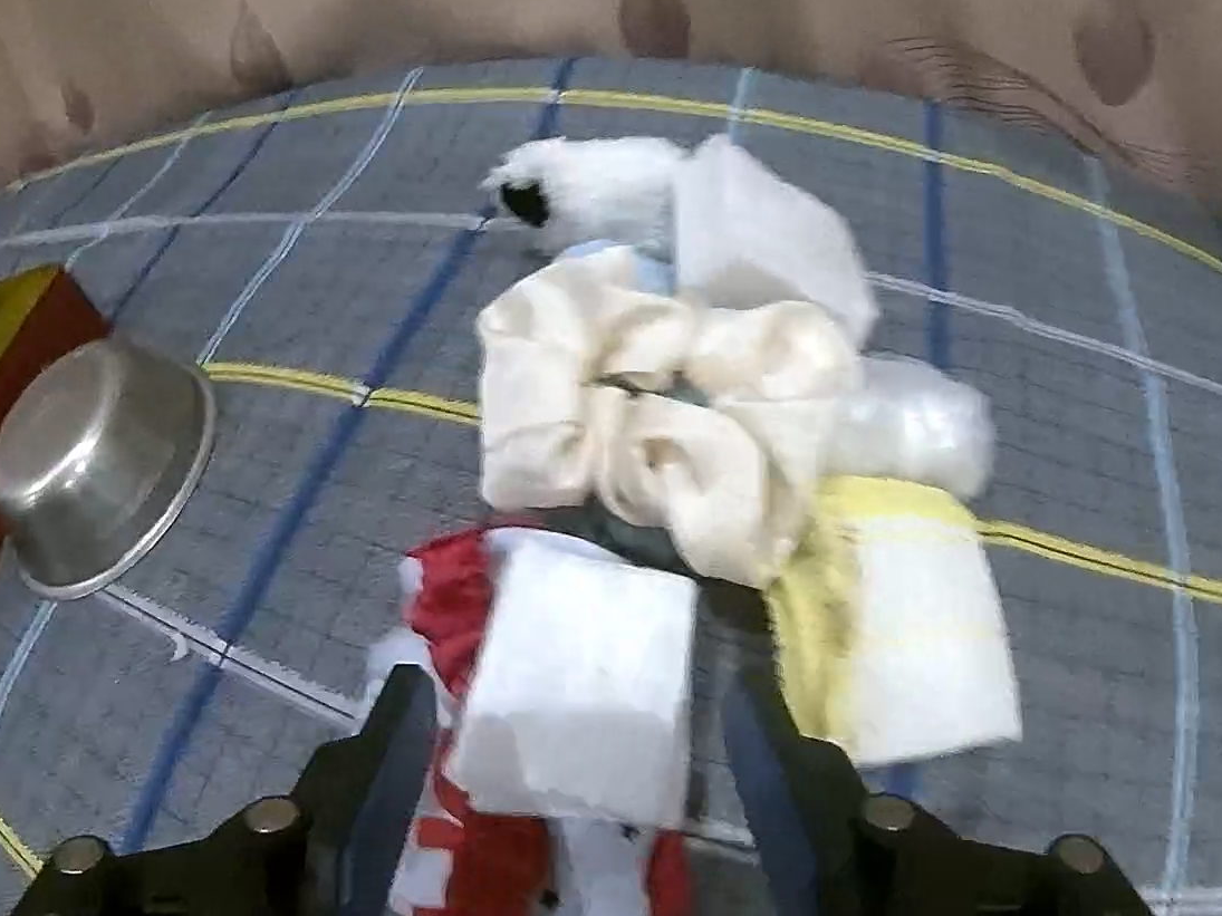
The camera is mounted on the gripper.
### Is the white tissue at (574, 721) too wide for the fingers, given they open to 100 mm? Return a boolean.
false

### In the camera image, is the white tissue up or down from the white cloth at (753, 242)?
down

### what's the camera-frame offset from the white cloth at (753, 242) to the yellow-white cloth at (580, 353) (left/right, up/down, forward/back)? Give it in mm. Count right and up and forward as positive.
(-52, -41, -25)

